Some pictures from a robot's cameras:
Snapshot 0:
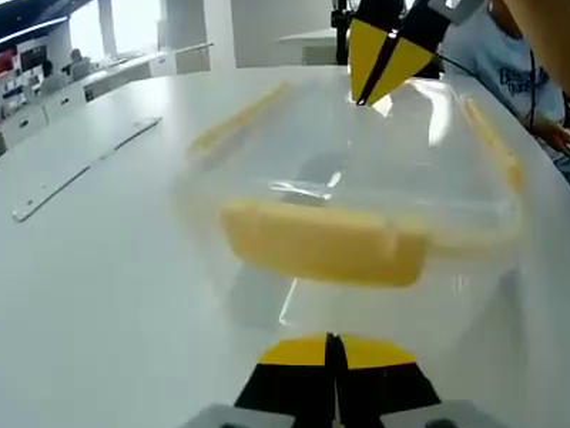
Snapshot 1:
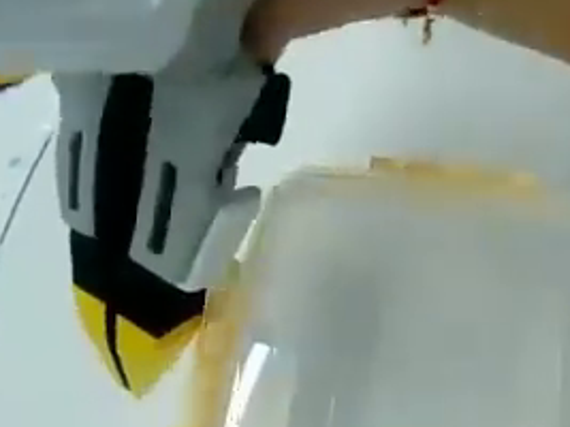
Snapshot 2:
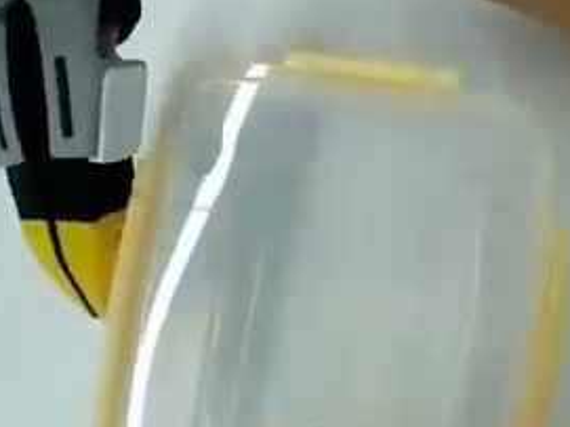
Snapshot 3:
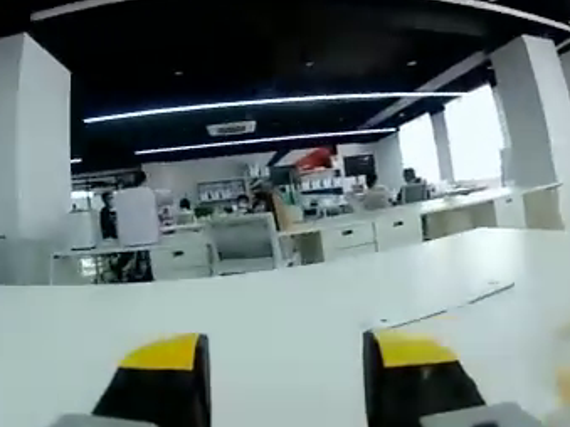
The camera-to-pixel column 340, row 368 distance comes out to 0.40 m.
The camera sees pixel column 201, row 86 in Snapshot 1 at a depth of 0.10 m.
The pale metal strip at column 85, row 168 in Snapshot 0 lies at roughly 0.34 m from the camera.
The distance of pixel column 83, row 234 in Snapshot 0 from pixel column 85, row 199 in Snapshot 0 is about 0.07 m.
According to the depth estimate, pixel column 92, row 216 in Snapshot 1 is 0.14 m from the camera.
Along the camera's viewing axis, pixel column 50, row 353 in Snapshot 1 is 0.27 m out.
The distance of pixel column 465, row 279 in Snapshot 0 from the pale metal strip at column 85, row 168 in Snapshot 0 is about 0.44 m.
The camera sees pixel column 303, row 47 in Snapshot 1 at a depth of 0.33 m.
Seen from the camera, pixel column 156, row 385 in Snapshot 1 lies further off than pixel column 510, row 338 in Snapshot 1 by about 0.04 m.
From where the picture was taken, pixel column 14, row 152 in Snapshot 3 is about 2.12 m away.
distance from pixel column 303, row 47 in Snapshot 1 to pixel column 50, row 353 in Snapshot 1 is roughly 0.28 m
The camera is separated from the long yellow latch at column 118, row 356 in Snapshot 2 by 0.22 m.
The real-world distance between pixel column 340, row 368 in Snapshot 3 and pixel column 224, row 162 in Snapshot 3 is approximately 4.86 m.
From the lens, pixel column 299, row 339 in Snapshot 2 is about 0.20 m away.
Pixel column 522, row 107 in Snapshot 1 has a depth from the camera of 0.25 m.
